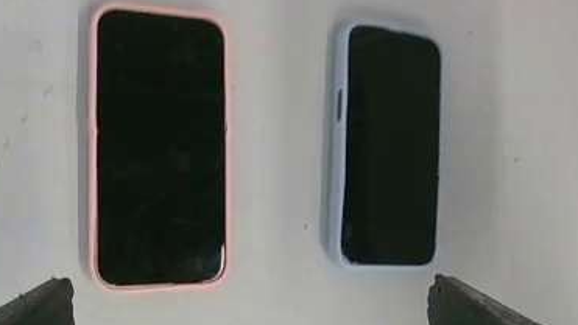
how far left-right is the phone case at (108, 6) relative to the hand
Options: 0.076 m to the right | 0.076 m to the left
0.076 m to the left
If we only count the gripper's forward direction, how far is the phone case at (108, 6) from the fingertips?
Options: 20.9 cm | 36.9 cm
20.9 cm
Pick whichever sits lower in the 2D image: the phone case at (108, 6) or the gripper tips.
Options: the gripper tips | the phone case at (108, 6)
the gripper tips
